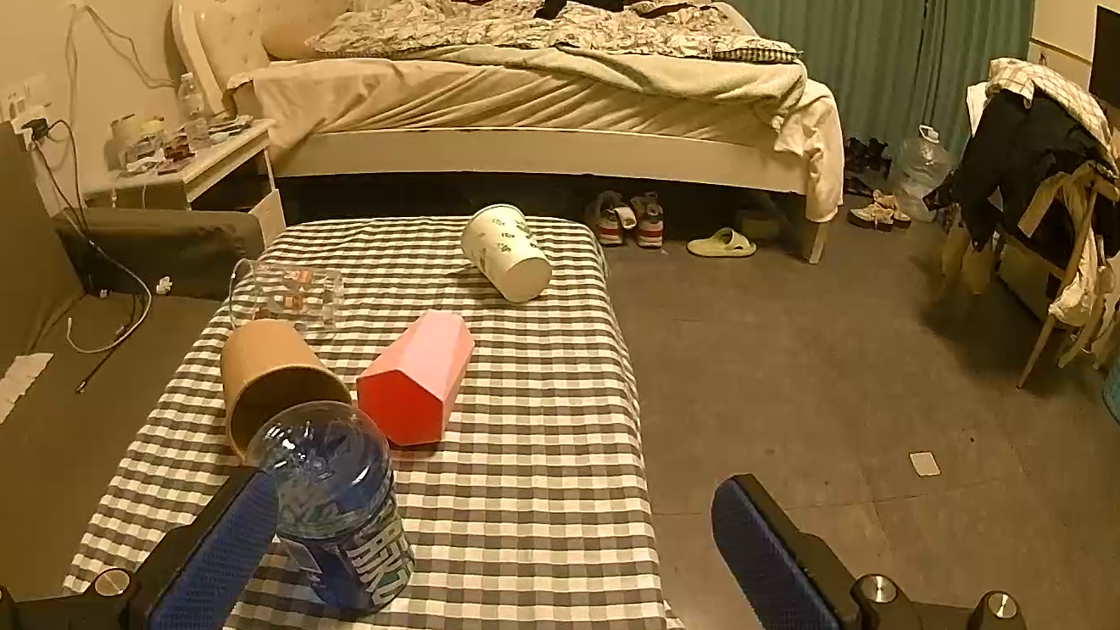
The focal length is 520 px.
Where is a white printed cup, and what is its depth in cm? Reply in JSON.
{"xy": [504, 252], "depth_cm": 47.9}
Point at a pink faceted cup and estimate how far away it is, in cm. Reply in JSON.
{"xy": [418, 381], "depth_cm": 32.8}
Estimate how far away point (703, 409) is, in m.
1.08
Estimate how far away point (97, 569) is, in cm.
25.1
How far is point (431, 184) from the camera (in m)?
1.91
